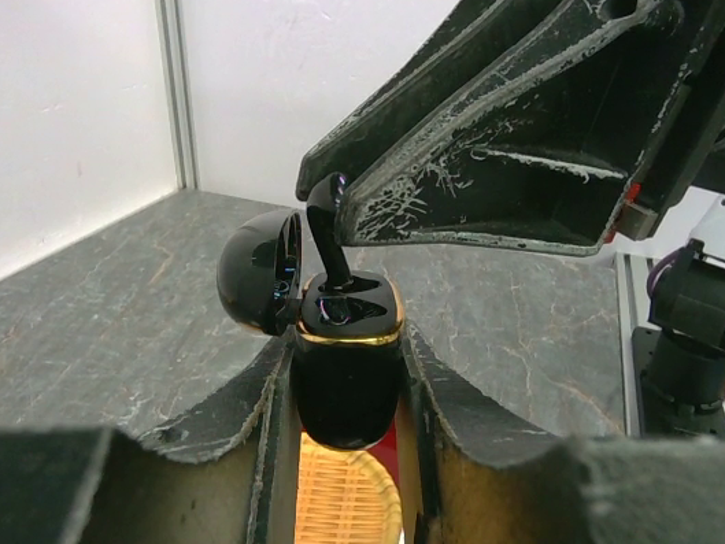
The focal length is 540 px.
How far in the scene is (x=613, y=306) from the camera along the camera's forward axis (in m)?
0.651

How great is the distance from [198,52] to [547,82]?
855mm

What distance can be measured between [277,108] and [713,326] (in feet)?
2.210

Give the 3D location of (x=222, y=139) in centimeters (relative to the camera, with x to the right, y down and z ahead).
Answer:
(-24.0, -22.9, 91.8)

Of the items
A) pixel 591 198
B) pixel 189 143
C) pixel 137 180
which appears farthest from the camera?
pixel 189 143

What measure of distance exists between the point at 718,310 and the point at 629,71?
0.355 metres

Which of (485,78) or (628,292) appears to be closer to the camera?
(485,78)

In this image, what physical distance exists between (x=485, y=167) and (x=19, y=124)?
2.357 ft

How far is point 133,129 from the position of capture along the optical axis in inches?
33.13

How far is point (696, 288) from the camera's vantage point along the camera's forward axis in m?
0.425

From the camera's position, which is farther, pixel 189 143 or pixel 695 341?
pixel 189 143

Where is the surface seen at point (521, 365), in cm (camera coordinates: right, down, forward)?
(16.0, 9.4, 54.3)

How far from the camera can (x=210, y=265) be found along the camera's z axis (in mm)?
697

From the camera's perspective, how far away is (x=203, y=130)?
3.034ft

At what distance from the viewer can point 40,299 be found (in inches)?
24.08

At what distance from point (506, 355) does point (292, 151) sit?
505 mm

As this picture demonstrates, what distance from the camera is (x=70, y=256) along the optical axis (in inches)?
27.60

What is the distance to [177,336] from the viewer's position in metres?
0.561

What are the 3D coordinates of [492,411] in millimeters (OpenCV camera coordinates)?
(21, 23, 88)

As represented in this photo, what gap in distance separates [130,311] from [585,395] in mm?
483

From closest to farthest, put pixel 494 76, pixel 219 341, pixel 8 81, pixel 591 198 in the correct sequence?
1. pixel 494 76
2. pixel 591 198
3. pixel 219 341
4. pixel 8 81

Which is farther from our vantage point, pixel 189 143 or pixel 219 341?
pixel 189 143

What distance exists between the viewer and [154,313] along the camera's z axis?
23.45 inches
